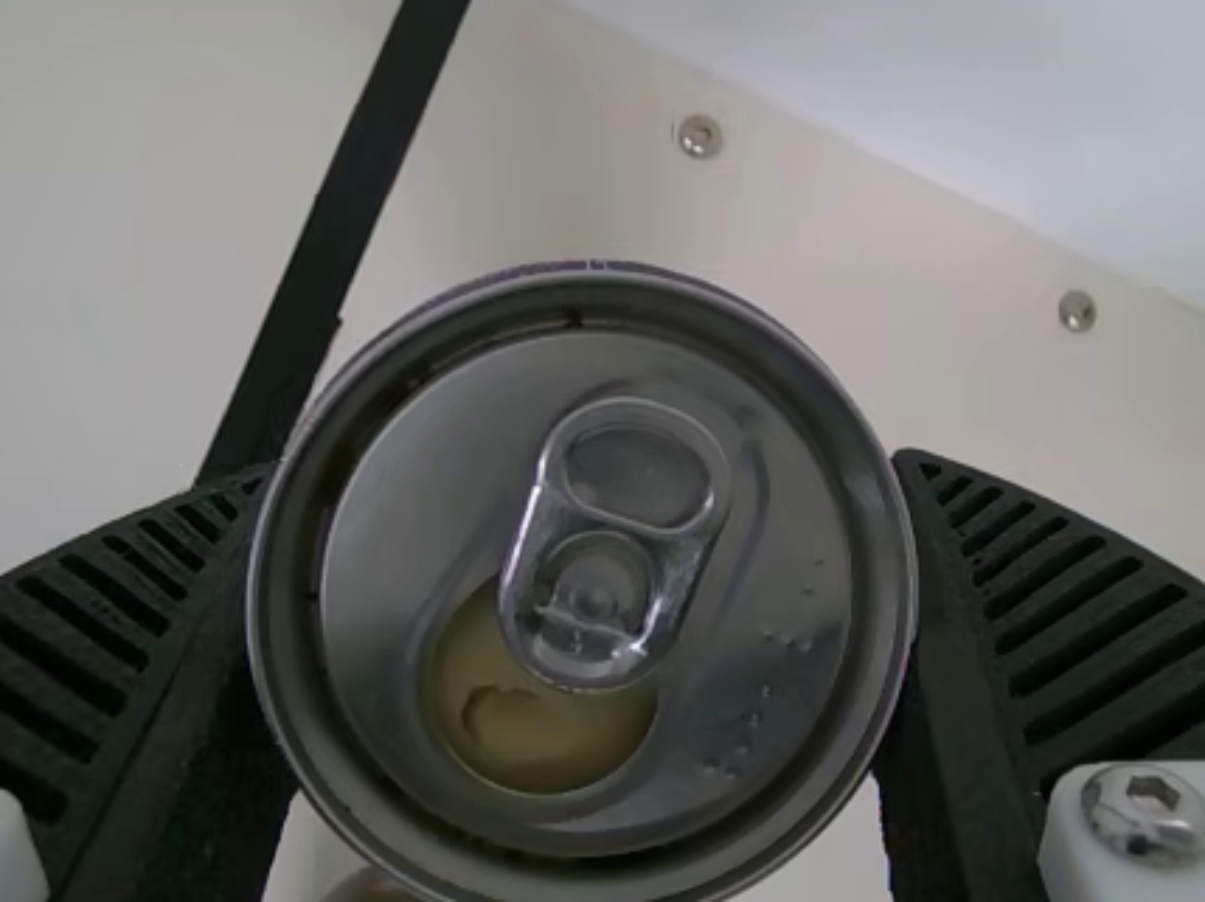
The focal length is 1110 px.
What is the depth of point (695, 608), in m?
0.092
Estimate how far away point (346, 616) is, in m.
0.090
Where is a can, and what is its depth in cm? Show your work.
Location: (582, 560)
Endpoints: (262, 509), (899, 683)
Apparent span = √((899 - 262)² + (683 - 509)²) = 660 px
Physical span ≈ 5.4 cm
Distance from the camera = focal length · physical span / apparent span = 1110 · 5.4 / 660 = 9.1 cm
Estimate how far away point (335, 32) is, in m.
0.318
